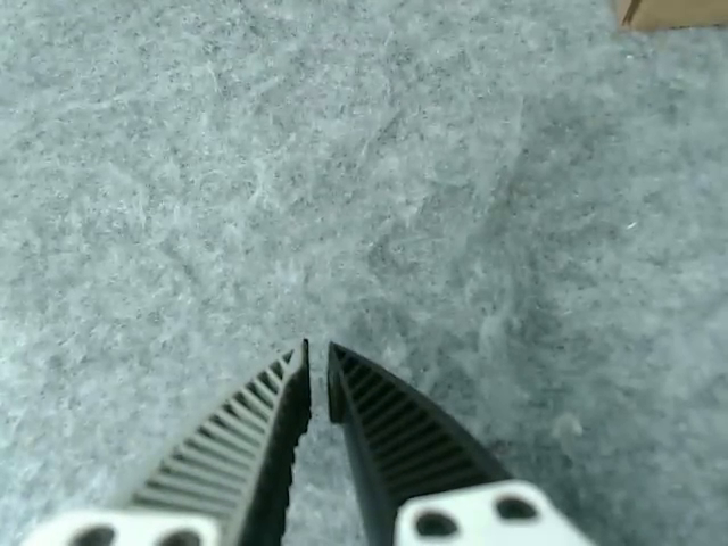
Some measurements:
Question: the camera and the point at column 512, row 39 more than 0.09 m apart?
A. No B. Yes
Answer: B

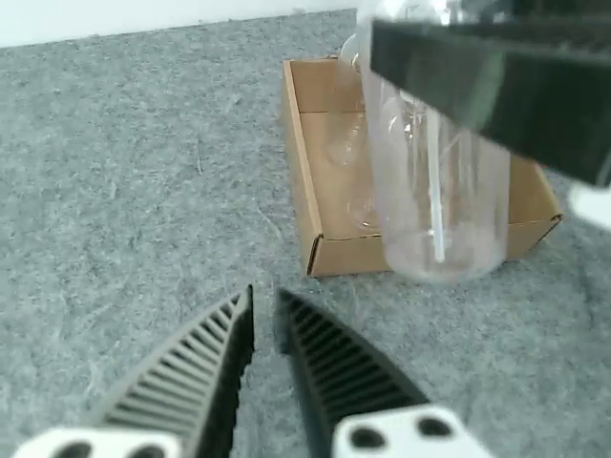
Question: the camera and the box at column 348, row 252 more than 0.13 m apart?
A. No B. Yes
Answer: B

